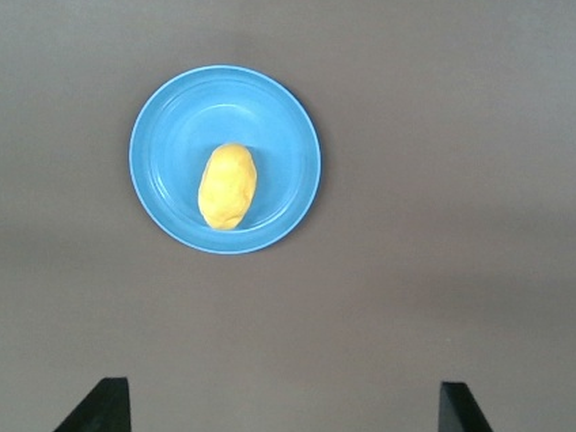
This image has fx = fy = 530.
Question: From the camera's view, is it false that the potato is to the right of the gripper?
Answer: yes

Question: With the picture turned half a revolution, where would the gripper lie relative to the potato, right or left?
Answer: left

